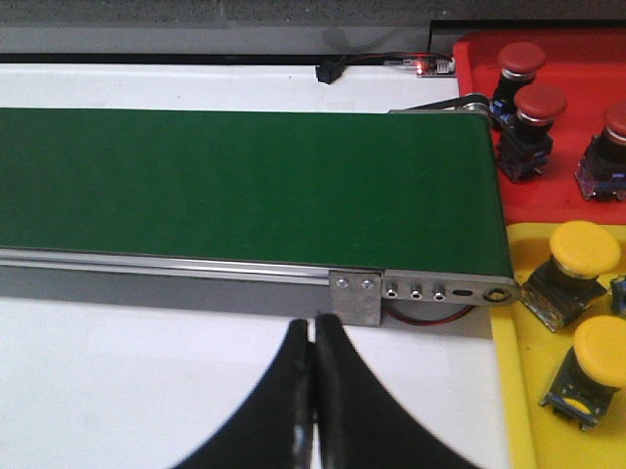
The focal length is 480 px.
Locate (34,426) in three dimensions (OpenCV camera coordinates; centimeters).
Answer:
(-18.5, 13.7, 32.6)

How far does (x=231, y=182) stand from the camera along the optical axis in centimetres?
35.3

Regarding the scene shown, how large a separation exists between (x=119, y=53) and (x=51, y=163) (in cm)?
26.4

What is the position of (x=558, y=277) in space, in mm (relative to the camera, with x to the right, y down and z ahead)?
(154, 34, 300)

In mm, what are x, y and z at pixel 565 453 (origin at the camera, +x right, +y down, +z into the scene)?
(151, 137, 287)

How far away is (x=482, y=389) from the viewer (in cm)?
31.6

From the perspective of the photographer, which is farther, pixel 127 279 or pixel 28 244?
pixel 127 279

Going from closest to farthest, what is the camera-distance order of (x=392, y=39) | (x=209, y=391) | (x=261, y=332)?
(x=209, y=391)
(x=261, y=332)
(x=392, y=39)

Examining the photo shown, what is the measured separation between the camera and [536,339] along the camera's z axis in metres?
0.331

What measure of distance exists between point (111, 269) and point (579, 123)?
1.404ft

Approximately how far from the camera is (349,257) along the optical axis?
30.4 cm

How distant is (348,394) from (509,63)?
395 mm

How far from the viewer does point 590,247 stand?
284mm

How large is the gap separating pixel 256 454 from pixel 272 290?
31.7 cm

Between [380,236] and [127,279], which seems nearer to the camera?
[380,236]

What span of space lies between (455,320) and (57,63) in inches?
22.20

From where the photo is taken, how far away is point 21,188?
0.370m

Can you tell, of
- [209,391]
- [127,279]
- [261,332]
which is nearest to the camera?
[209,391]

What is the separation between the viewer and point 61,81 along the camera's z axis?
0.580 meters

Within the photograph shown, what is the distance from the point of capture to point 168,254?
31.7 centimetres

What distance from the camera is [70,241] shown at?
0.331 m

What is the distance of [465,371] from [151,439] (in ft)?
0.692
